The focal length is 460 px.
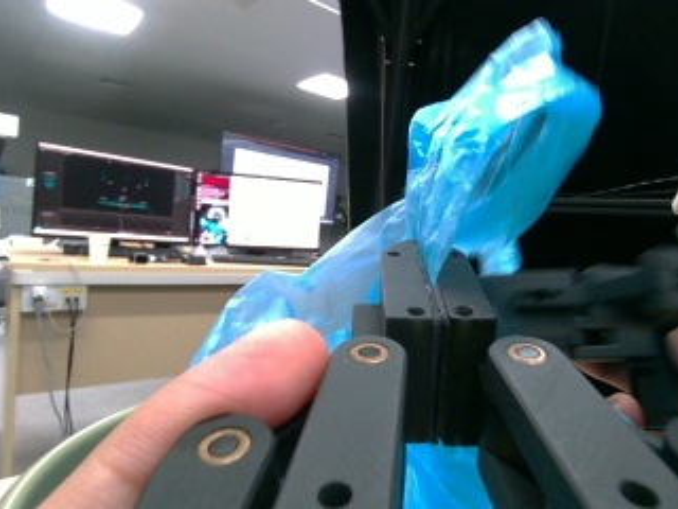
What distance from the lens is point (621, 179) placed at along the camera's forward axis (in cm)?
111.3

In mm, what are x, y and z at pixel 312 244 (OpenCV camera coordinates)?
(-129, -49, 2361)

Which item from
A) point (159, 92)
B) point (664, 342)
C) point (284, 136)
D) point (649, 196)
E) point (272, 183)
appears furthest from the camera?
point (284, 136)

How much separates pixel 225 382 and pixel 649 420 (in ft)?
0.559

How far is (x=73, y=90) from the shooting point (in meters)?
4.682

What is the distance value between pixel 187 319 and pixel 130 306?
202 millimetres

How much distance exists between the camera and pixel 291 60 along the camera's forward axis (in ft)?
13.608

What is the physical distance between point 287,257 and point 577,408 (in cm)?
227.4

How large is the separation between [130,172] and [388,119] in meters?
1.127

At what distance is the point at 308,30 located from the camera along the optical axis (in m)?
3.693

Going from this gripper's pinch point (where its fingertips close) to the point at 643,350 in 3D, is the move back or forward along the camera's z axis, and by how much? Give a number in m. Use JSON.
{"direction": "forward", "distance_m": 0.040}

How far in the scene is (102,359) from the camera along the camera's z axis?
1.586m

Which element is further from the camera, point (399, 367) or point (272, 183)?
point (272, 183)

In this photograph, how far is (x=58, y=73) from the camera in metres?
4.504

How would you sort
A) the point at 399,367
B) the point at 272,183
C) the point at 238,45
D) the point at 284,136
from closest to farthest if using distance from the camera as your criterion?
1. the point at 399,367
2. the point at 272,183
3. the point at 238,45
4. the point at 284,136

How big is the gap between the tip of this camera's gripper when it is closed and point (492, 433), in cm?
4.2

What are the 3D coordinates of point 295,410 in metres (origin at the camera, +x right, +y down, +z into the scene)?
(-0.006, 0.023, 0.069)

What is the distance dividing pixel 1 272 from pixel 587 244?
3521 mm

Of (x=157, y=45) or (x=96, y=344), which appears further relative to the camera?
(x=157, y=45)

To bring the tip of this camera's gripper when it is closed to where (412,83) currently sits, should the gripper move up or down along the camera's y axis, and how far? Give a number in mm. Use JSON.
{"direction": "up", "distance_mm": 644}

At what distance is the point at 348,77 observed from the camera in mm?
1649

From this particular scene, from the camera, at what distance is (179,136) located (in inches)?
209.84

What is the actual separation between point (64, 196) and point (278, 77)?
9.860ft

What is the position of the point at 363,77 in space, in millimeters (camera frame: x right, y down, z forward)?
(91, -641, 1655)

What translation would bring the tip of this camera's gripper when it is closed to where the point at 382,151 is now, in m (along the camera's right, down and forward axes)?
(0.144, -0.388, 1.585)

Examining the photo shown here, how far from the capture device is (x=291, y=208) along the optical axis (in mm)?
2328

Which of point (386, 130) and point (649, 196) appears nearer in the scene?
point (649, 196)
